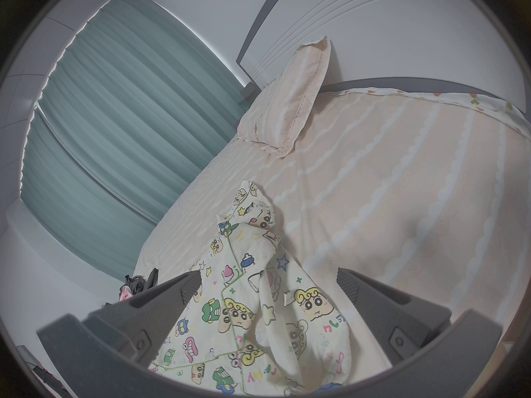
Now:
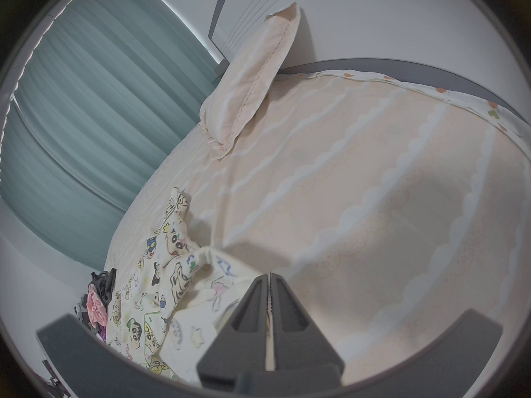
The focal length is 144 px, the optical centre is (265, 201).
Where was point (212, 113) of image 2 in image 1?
[270, 124]
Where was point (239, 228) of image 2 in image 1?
[325, 192]
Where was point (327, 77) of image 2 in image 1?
[354, 94]
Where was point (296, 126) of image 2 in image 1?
[344, 129]
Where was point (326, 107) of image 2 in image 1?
[362, 116]
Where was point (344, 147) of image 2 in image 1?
[382, 138]
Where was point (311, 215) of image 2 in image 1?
[374, 173]
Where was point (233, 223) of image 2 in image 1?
[317, 190]
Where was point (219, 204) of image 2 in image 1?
[299, 183]
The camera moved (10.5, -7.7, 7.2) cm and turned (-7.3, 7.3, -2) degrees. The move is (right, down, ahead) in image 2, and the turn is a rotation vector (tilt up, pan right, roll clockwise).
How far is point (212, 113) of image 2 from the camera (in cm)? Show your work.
Same point in image 1: (270, 124)
Lens distortion: too large to triangulate
Estimated depth ≈ 32.0 cm
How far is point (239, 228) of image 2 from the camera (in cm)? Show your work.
Same point in image 1: (325, 192)
Lens distortion: small
Without the rotation = (325, 192) rotated by (7.3, -7.3, 2) degrees = (306, 176)
Disparity in x = 306 − 239 = 67 px
Pixels from centre = 306 − 265 = 41 px
Depth = (focal length × move right − pixels from centre × move ahead) / disparity = (144 × 10.5 − 41 × 7.2) / 67 = (1512 − 295.2) / 67 = 1216.8 / 67 = 18.2 cm
